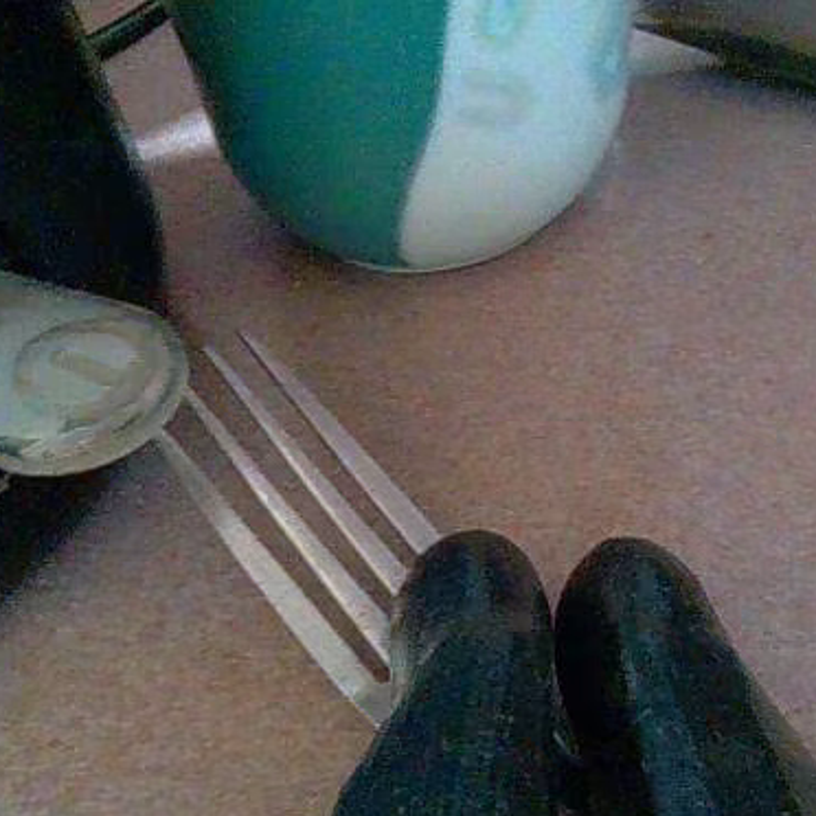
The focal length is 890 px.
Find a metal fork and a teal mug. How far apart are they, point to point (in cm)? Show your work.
Metal fork: pixel (367, 613), depth ≈ 11.7 cm
Teal mug: pixel (415, 132), depth ≈ 12.9 cm
Offset in the image plane ≈ 7.0 cm
Depth offset = 12.9 - 11.7 = 1.2 cm
Total distance = √(offset in the image plane² + depth offset²) = √(7.0² + 1.2²) = 7.1 cm
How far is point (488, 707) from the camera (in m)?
0.067
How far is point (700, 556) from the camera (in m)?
0.118
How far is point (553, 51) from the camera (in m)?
0.126
